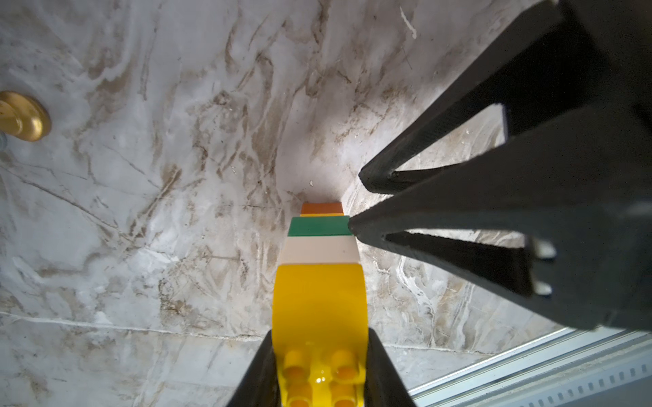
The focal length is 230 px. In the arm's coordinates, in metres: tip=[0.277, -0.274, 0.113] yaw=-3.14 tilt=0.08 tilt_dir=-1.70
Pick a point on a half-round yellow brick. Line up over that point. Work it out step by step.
Half-round yellow brick: at (319, 298)
Where the gripper would land: (322, 340)
Error right in the image ≈ -0.001 m
Error up in the image ≈ 0.026 m
Image right, in the arm's axes = (cos(yaw), sin(yaw)) = (cos(-3.14), sin(-3.14)) = (-1.000, -0.002)
Image up, in the arm's axes = (-sin(yaw), cos(yaw)) = (0.002, -1.000)
Move = error right · image right + error up · image up = -0.001 · (-1.000, -0.002) + 0.026 · (0.002, -1.000) = (0.001, -0.026) m
New position = tip + move = (0.277, -0.274) + (0.001, -0.026) = (0.278, -0.300) m
Length of the move = √(0.001² + (-0.026)²) = 0.026 m
Already lined up (within 0.02 m)? 0.026 ≥ 0.02, so no
